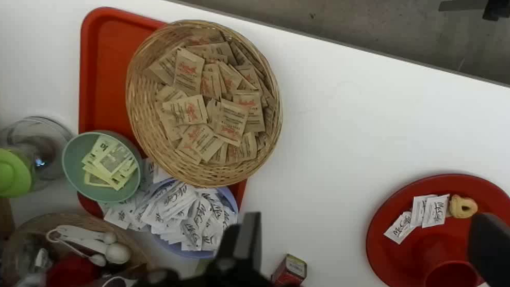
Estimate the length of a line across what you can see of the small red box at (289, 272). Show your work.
Physical span ≈ 5.6 cm
Edge pixels: (278, 264), (302, 281)
Apparent span = sqrt((302 - 278)^2 + (281 - 264)^2) = 29 px
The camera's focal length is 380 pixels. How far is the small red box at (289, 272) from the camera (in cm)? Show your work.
Distance = focal length * physical span / apparent span = 380 * 5.6 / 29 = 73.4 cm
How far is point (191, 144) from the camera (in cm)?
59.5
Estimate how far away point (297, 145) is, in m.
0.633
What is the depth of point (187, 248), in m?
0.662
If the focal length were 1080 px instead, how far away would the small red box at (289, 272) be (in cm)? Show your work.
Distance = focal length * physical span / apparent span = 1080 * 5.6 / 29 = 208.6 cm
